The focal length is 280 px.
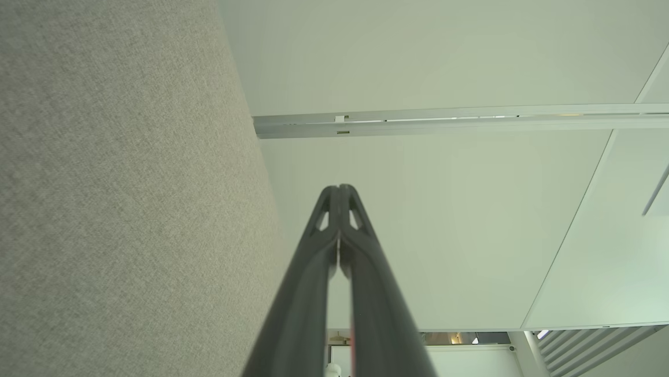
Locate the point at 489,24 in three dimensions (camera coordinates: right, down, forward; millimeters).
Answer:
(309, -328, 549)

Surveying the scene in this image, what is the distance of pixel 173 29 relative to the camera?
0.213 metres

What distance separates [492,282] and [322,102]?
0.892m

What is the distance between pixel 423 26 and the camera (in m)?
0.575

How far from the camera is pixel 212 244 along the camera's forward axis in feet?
0.897

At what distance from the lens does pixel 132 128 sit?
0.573ft

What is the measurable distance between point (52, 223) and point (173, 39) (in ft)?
0.524

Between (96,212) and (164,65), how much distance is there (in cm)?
11.7

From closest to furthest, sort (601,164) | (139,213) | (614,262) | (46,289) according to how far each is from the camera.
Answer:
1. (46,289)
2. (139,213)
3. (601,164)
4. (614,262)

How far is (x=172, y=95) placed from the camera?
21.2 centimetres

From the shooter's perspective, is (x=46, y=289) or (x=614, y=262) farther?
(x=614, y=262)

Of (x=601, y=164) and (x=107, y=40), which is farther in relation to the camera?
(x=601, y=164)

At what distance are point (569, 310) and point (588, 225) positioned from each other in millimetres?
464

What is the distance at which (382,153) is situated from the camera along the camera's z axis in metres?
0.790

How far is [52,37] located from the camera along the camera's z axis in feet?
0.407

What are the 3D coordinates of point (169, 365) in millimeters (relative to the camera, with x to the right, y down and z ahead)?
(-126, 136, 214)

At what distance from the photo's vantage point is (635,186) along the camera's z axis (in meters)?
0.787

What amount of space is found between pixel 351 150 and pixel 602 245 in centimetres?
88.5

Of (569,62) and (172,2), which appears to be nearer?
(172,2)

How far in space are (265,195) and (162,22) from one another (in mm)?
278

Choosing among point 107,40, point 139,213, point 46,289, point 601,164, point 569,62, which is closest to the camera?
point 46,289

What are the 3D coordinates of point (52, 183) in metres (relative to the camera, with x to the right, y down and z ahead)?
(-0.136, -0.002, 0.129)

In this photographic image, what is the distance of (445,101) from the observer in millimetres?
673
